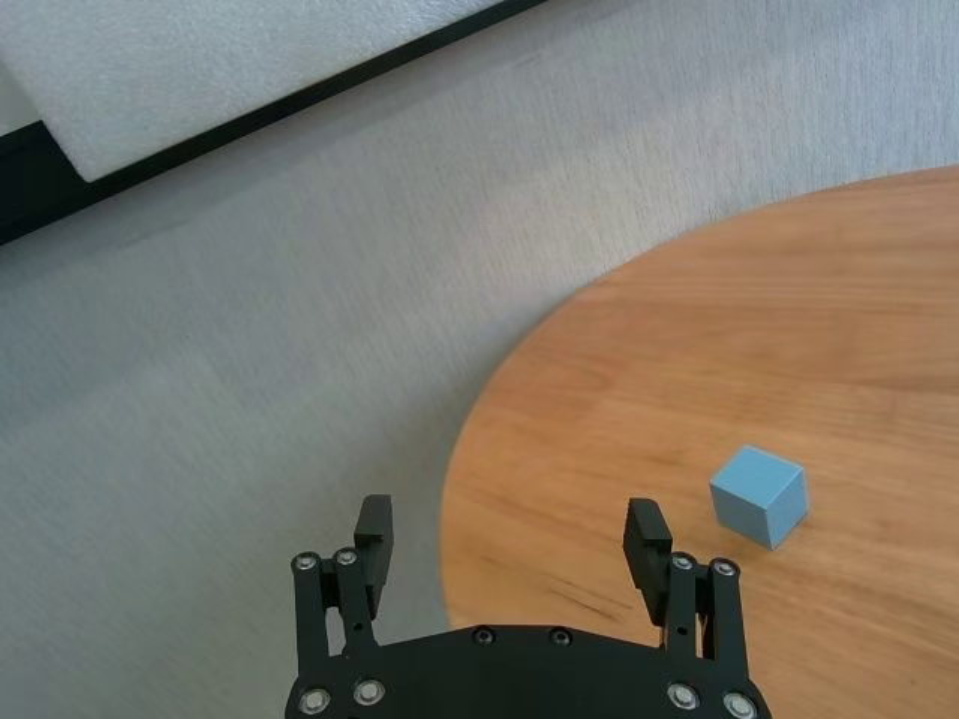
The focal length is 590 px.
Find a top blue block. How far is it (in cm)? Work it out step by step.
Location: (754, 475)
Edge pixels: (728, 462), (784, 488)
Size in the image = √((784 - 728)² + (488 - 462)²) = 62 px
Actual size ≈ 2.7 cm
Depth = focal length × actual size / size in the image = 590 × 2.7 / 62 = 25.7 cm
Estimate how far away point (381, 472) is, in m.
0.57
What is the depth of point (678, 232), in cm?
58.0
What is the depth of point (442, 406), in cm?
56.2
